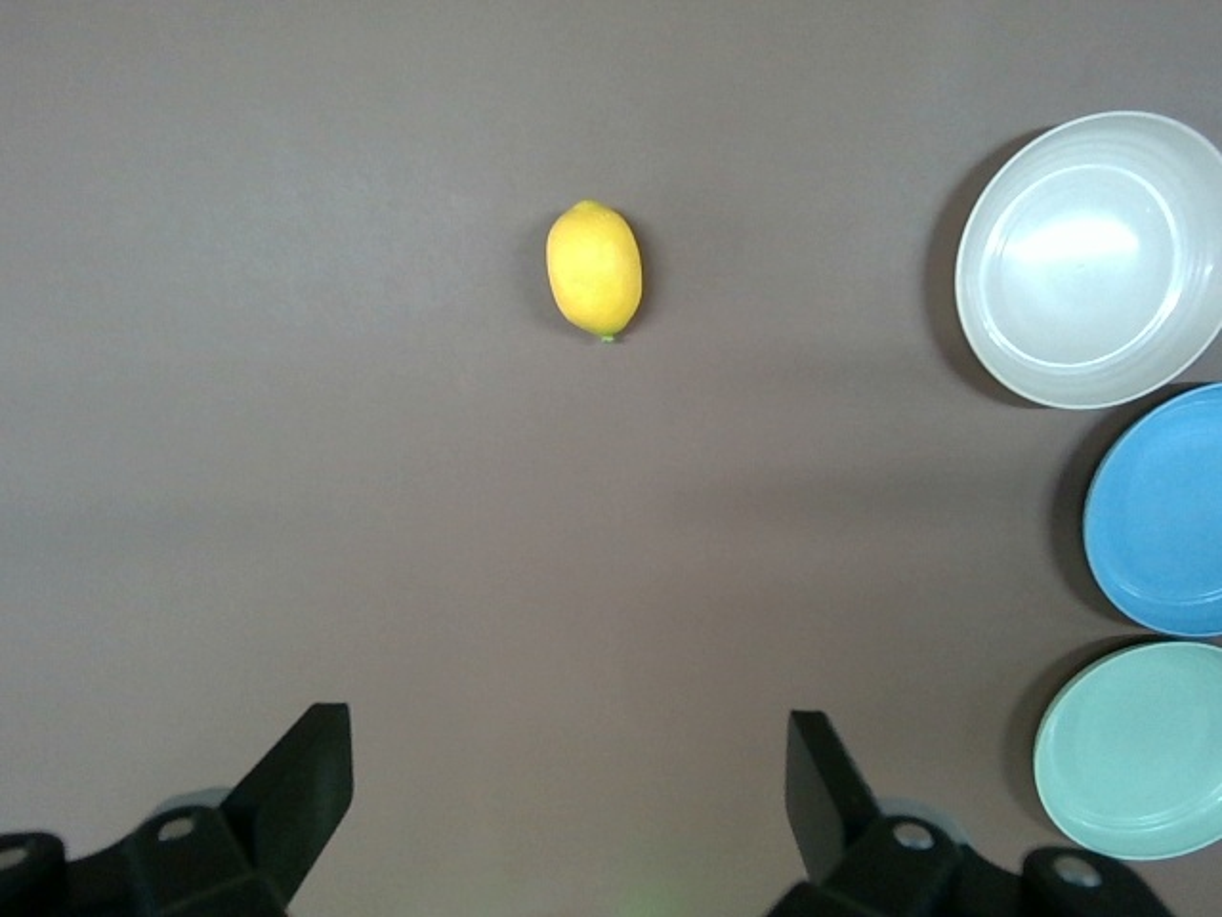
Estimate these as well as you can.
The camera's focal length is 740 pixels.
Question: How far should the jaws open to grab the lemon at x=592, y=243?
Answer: 60 mm

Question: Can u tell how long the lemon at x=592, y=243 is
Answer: 85 mm

